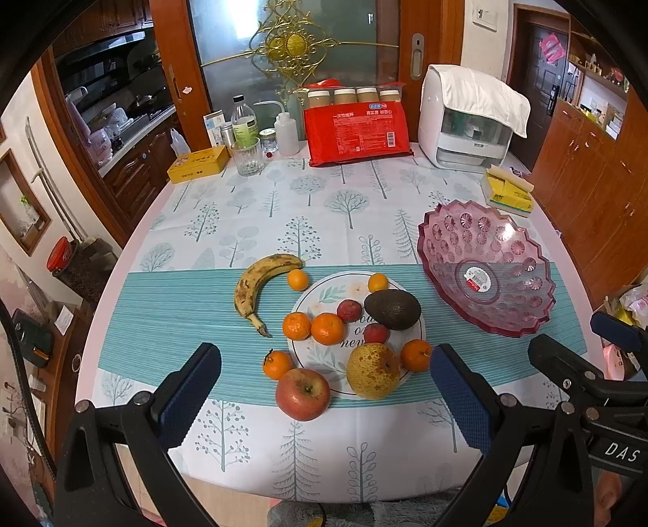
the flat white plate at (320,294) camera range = 39.2 cm
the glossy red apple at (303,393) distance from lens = 25.4 cm
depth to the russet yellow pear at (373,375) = 25.9 cm
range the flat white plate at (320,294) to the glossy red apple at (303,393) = 17.2 cm
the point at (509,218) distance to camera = 38.0 cm
